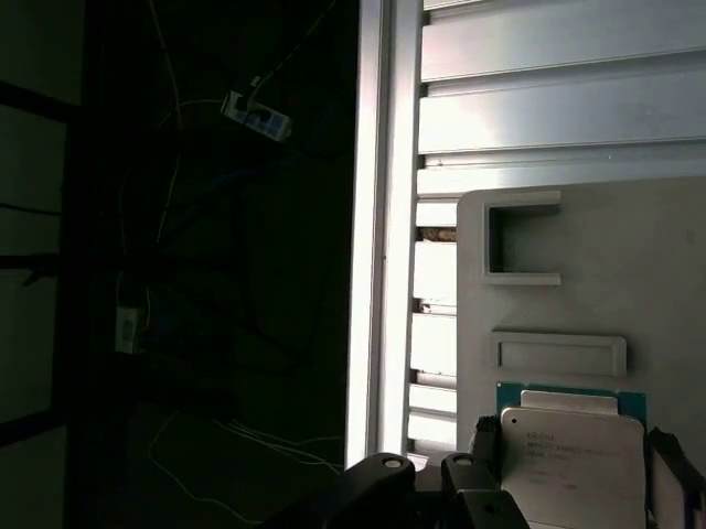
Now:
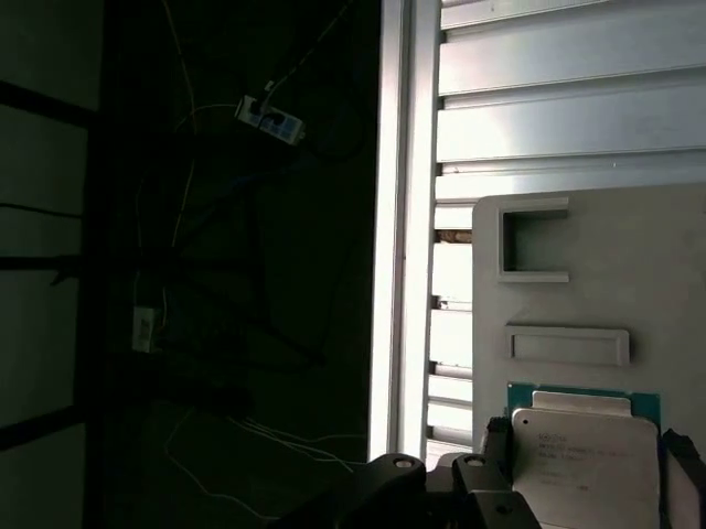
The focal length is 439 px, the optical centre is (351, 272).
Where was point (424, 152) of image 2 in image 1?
[405, 143]
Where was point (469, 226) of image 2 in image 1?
[453, 223]
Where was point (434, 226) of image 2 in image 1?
[415, 223]
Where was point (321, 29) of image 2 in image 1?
[308, 24]
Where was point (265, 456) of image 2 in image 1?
[250, 460]
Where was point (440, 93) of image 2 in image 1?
[423, 79]
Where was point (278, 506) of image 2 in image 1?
[264, 510]
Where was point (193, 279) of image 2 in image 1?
[177, 278]
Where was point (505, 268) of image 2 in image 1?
[492, 269]
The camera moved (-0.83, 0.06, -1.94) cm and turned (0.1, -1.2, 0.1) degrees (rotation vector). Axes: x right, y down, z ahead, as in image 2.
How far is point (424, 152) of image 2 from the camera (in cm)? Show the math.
In image 1: (405, 143)
Lens distortion: small
Corrected for the turn = (405, 143) rotated by (-0.1, 1.2, -0.1) degrees = (414, 143)
Parallax in x = 414 − 424 = -10 px
Pixels from centre = 414 − 351 = 63 px
Depth = (focal length × move right − pixels from centre × move ahead) / parallax = (439 × (-0.83) − 63 × (-1.94)) / (-10) = (-364.37 − (-122.22)) / (-10) = -242.15 / (-10) = 24.2 cm
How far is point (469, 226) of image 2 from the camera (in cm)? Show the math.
In image 1: (453, 223)
Lens distortion: small
Corrected for the turn = (453, 223) rotated by (-0.1, 1.2, -0.1) degrees = (463, 223)
Parallax in x = 463 − 469 = -6 px, too small to triangulate
Depth by eye ≈ 24.3 cm
